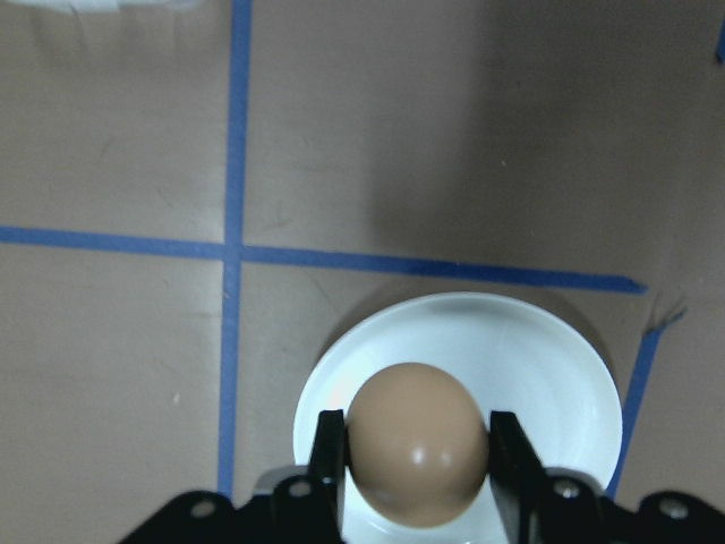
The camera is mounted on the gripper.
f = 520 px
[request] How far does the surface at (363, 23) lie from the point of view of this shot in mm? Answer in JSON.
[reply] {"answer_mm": 255}
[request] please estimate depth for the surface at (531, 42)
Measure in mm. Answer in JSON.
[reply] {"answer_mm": 255}
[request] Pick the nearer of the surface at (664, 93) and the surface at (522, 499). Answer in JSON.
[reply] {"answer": "surface at (522, 499)"}
